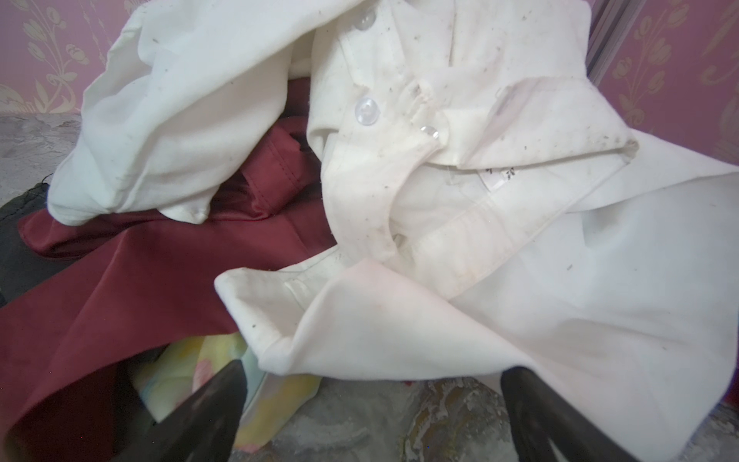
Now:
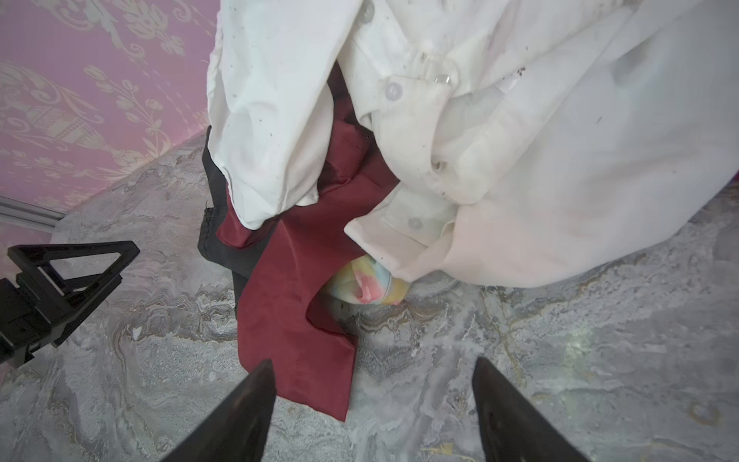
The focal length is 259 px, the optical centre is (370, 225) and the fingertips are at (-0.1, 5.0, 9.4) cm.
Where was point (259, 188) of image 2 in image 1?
[98, 149]
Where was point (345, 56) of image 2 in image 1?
[322, 55]
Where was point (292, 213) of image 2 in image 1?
[152, 226]
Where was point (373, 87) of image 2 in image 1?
[343, 96]
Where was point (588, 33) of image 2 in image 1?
[582, 165]
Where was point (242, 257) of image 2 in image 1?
[34, 271]
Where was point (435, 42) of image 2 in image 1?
[433, 86]
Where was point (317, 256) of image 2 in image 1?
[142, 308]
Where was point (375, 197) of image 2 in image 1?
[293, 256]
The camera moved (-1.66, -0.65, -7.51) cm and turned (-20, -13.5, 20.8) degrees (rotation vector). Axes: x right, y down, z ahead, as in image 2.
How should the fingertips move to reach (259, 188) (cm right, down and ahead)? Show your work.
Same point in image 1: (98, 149)
Lens distortion: small
With the camera's turn undone = (98, 149) rotated by (20, 13.5, -20.8) degrees = (162, 154)
Shift in x = 162 - 259 = -97 px
Pixels from centre = 162 - 370 = -208 px
Depth = (focal length * move right - pixels from centre * move ahead) / shift = (259 * (-1.66) - (-208) * (-7.51)) / (-97) = (-429.94 - 1562.08) / (-97) = -1992.02 / (-97) = 20.5 cm
Right of the camera = (x - centre x) * depth / focal length = (259 - 370) * 20.5 / 259 = -8.8 cm
Down from the camera = (y - centre y) * depth / focal length = (188 - 225) * 20.5 / 259 = -2.9 cm
From the fingertips = (right, down, depth) - fingertips = (-8.8, -2.9, 20.5) - (-0.1, 5.0, 9.4) = (-8.7, -7.9, 11.1) cm
If I closed now, would that point be between the fingertips? no
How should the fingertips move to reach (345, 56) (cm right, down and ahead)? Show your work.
Same point in image 1: (322, 55)
Lens distortion: small
With the camera's turn undone = (322, 55) rotated by (20, 13.5, -20.8) degrees = (284, -73)
Shift in y = -73 - 56 = -129 px
Pixels from centre = -73 - 225 = -298 px
Depth = (focal length * move down - pixels from centre * move ahead) / shift = (259 * (-0.65) - (-298) * (-7.51)) / (-129) = (-168.35 - 2237.98) / (-129) = -2406.33 / (-129) = 18.7 cm
Right of the camera: about -1.8 cm
Down from the camera: about -11.5 cm
From the fingertips = (right, down, depth) - fingertips = (-1.8, -11.5, 18.7) - (-0.1, 5.0, 9.4) = (-1.7, -16.5, 9.3) cm
If I closed now, would that point be between the fingertips? no
